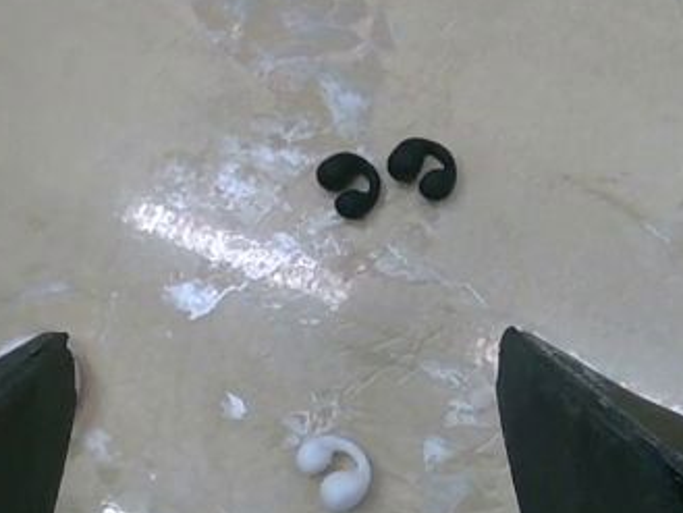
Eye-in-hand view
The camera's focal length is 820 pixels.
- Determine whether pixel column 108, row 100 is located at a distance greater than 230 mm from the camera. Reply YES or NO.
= YES
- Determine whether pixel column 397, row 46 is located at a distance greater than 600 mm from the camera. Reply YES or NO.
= NO
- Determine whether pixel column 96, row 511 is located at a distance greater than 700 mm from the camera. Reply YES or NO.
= NO
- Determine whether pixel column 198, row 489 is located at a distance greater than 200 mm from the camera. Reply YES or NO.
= YES
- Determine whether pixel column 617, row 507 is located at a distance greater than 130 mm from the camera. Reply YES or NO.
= NO
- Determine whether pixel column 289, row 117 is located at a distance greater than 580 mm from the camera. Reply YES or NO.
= NO
